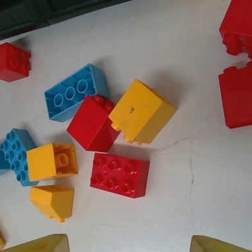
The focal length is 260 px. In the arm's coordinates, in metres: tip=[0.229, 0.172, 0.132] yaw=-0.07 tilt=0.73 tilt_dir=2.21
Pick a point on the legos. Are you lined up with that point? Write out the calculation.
Legos: pixel (119, 175)
Going straight down, the gripper lands at: (207, 209)
Offset right in the picture: about -0.069 m
Offset up in the picture: about 0.025 m
Picture right, in the arm's axes = (cos(yaw), sin(yaw)) = (cos(-0.07), sin(-0.07)) = (0.998, -0.070)
Picture up, in the arm's axes = (-sin(yaw), cos(yaw)) = (0.070, 0.998)
Move = offset right * picture right + offset up * picture up = -0.069 * (0.998, -0.070) + 0.025 * (0.070, 0.998) = (-0.067, 0.030) m
Goal = tip + move = (0.229, 0.172) + (-0.067, 0.030) = (0.162, 0.202) m
Distance to move = sqrt((-0.067)^2 + 0.030^2) = 0.073 m
Lined up (within 0.02 m)? 0.073 >= 0.02, so no
